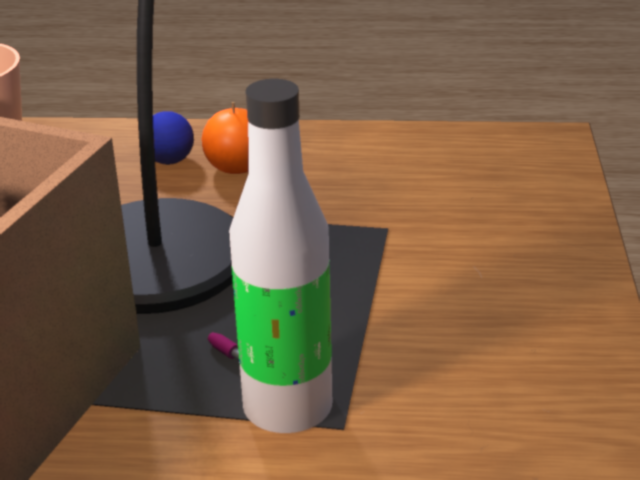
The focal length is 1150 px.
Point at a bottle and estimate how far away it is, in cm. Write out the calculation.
Position in the image: (281, 272)
Opposite edges: (232, 257), (328, 254)
Size in pixels = √((328 − 232)² + (257 − 254)²) = 96 px
Physical size ≈ 5.8 cm
Depth = focal length × physical size / size in pixels = 1150 × 5.8 / 96 = 69.5 cm
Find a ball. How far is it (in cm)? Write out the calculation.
Position in the image: (172, 137)
Opposite edges: (172, 112), (175, 163)
Size in pixels = √((175 − 172)² + (163 − 112)²) = 51 px
Physical size ≈ 4.6 cm
Depth = focal length × physical size / size in pixels = 1150 × 4.6 / 51 = 103.7 cm
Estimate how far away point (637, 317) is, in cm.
84.5
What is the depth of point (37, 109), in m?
2.729
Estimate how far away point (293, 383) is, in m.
0.725
